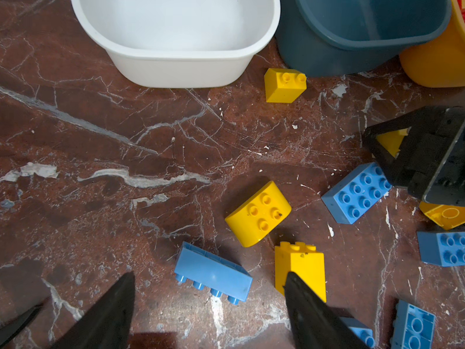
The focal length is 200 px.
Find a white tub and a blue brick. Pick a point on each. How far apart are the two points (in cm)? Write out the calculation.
White tub: pixel (172, 58), depth ≈ 14.8 cm
Blue brick: pixel (214, 275), depth ≈ 16.1 cm
Difference across the image ≈ 16.2 cm
Depth difference = 16.1 − 14.8 = 1.3 cm
Straight-line distance = √(difference across the image² + depth difference²) = √(16.2² + 1.3²) = 16.3 cm
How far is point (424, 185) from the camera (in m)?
0.15
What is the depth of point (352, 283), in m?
0.21
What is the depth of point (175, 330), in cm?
18.0
